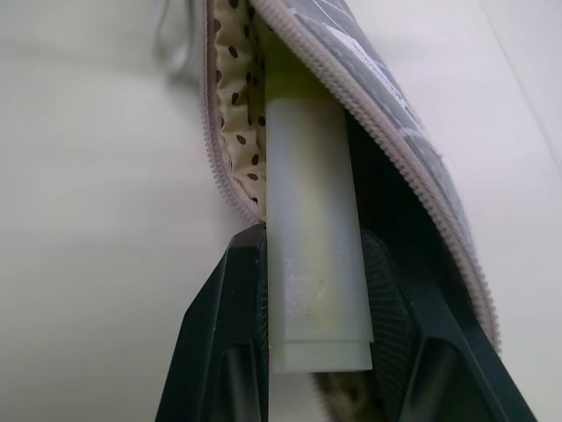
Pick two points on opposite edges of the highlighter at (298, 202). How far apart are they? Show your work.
Real size ≈ 2.2 cm
Edge pixels: (267, 204), (354, 201)
Apparent size = √((354 - 267)² + (204 - 201)²) = 87 px
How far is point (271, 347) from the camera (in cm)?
7.0
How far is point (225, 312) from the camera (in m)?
0.062
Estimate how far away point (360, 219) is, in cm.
8.6
